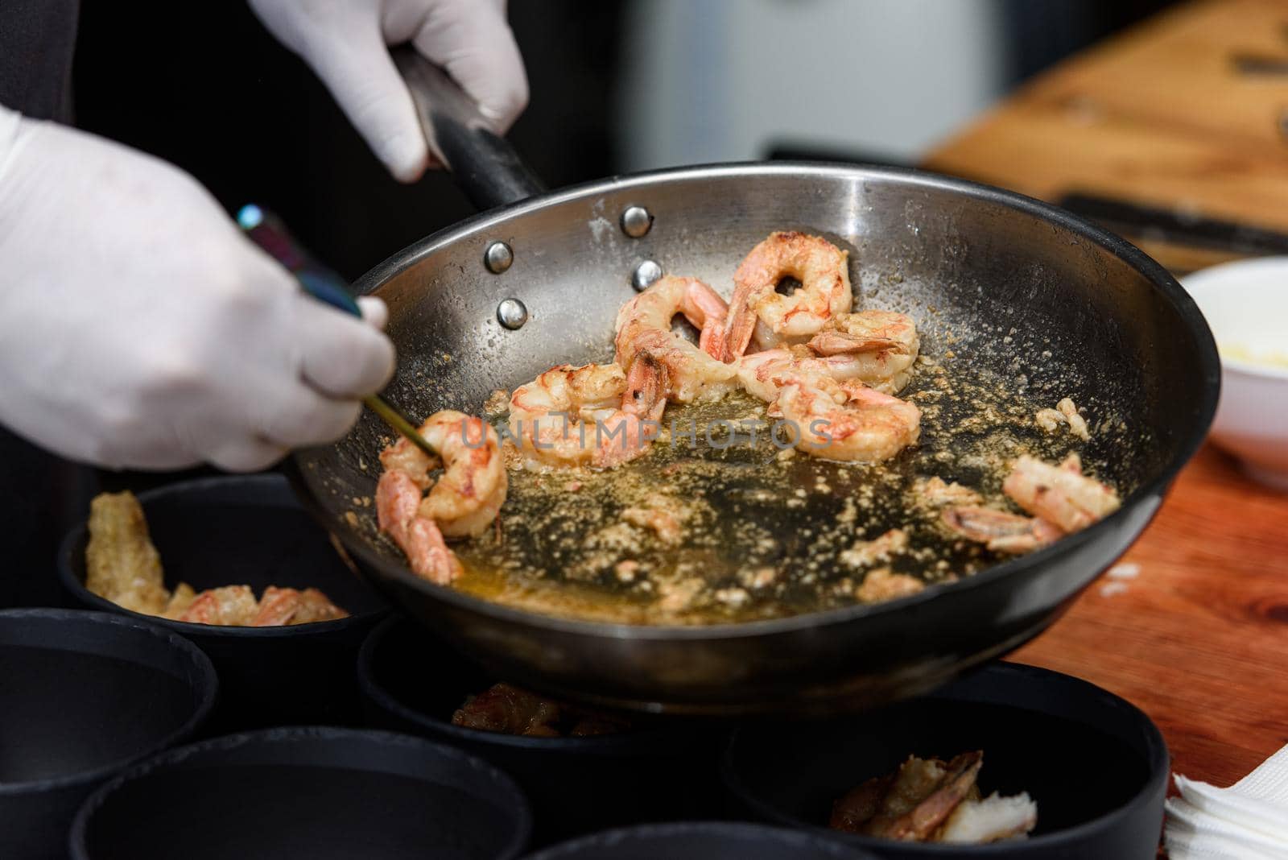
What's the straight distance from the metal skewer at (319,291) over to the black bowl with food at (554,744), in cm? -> Roughly 14cm.
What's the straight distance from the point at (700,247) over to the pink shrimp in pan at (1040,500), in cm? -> Roughly 21cm.
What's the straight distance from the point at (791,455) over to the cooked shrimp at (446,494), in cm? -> Roughly 12cm.
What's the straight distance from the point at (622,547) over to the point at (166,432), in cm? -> Roughly 14cm.
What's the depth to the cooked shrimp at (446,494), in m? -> Roughly 0.61m.
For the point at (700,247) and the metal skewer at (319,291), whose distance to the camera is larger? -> The point at (700,247).
